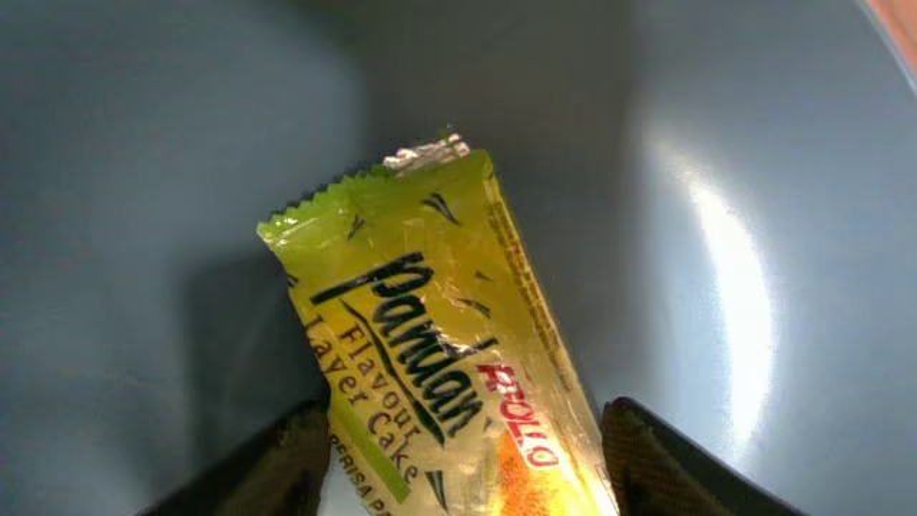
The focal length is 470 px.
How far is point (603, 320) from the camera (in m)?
0.122
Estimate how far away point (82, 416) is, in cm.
8.4
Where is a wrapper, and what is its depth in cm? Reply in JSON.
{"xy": [466, 437], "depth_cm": 8.7}
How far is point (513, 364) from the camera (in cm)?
8.7
